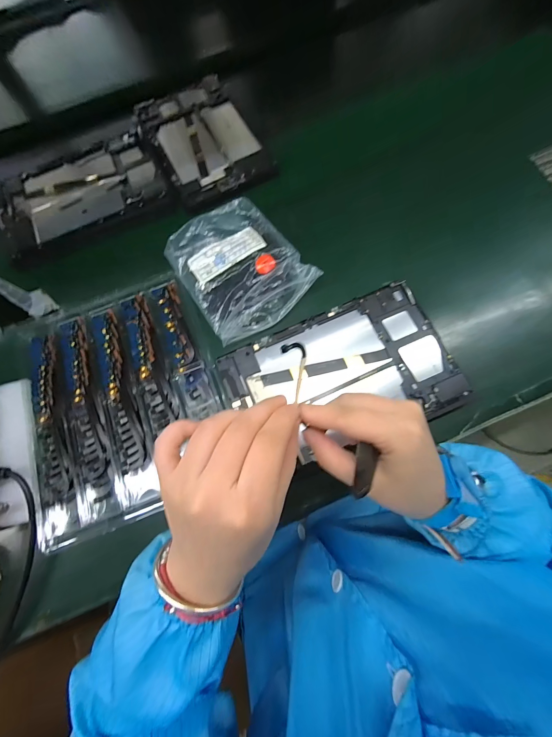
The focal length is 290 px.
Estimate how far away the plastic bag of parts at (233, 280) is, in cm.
36.4
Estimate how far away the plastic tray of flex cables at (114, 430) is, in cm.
33.9
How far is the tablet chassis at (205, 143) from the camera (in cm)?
43.8
